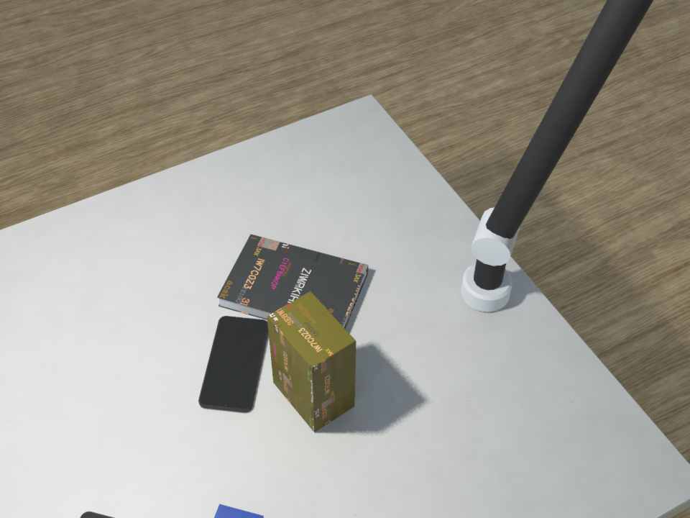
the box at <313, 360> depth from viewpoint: 1.16m
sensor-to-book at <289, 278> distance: 1.41m
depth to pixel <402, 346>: 1.36m
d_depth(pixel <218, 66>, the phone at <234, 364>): 1.47m
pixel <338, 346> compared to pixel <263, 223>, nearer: Pixel <338, 346>
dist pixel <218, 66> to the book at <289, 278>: 1.54m
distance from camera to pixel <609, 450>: 1.26m
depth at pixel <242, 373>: 1.32m
